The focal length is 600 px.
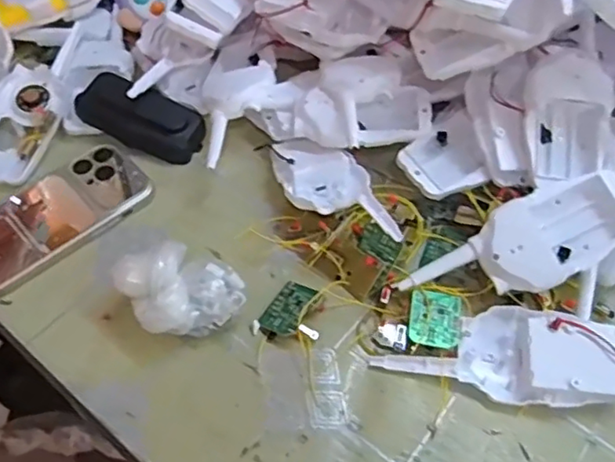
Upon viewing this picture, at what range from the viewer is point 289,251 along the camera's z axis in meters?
0.46

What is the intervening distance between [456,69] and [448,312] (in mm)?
181

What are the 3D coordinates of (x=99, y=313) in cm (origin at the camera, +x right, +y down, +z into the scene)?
(-15.0, 5.9, 43.0)

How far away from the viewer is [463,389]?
398mm

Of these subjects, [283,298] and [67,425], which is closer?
[283,298]

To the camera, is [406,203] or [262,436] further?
[406,203]

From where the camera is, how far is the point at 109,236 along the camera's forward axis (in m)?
0.47

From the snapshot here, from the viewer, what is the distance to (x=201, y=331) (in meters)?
0.41

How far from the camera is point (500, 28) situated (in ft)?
1.41

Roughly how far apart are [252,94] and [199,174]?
0.264 feet

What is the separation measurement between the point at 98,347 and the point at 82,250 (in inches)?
3.29

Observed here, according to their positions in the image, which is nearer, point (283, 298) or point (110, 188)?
point (283, 298)

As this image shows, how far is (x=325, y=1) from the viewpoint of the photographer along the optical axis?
50.6 centimetres

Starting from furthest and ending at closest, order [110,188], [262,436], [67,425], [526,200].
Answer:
[67,425], [110,188], [526,200], [262,436]

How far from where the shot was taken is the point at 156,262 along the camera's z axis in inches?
15.43

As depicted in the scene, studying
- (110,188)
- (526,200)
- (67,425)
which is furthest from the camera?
(67,425)

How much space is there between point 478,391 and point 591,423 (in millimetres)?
76

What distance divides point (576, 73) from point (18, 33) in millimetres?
486

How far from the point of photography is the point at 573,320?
401mm

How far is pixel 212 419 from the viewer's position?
15.26 inches

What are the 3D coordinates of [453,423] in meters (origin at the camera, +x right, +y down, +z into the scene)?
(0.095, 0.125, 0.388)

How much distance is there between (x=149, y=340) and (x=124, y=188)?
132 millimetres

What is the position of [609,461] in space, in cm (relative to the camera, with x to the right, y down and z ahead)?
(19.1, 14.5, 37.8)
